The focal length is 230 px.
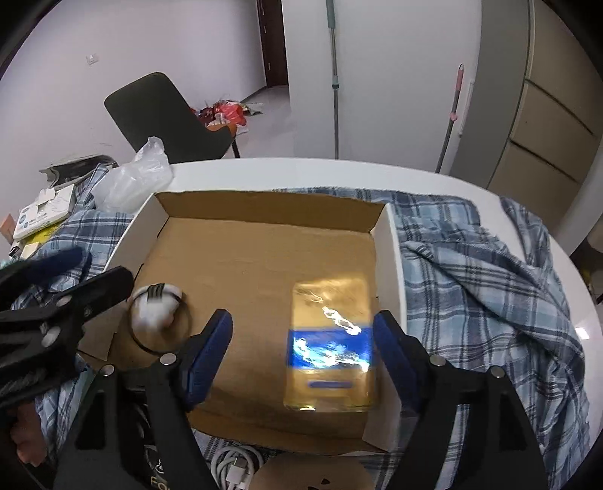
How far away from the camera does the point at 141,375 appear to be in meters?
0.061

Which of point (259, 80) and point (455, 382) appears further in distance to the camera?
point (259, 80)

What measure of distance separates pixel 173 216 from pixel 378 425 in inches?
10.67

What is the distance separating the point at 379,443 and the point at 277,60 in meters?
4.133

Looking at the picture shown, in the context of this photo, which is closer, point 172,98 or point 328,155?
point 172,98

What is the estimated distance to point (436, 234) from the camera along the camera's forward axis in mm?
208

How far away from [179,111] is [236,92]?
245.9 centimetres

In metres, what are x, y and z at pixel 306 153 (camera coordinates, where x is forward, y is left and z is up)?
(1.310, -0.038, 0.589)

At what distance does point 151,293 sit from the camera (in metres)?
0.155

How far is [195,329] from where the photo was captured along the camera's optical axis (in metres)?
0.164

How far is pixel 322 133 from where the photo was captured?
45.80 inches

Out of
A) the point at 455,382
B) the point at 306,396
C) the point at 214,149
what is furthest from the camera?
the point at 214,149

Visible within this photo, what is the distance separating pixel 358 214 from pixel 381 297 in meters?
0.075

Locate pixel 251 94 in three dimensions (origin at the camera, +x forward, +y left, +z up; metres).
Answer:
(2.897, 0.738, 2.399)

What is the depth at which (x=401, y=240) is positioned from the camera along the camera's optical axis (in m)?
0.211

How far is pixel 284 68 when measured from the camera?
2844mm

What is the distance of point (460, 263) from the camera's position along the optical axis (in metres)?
0.170
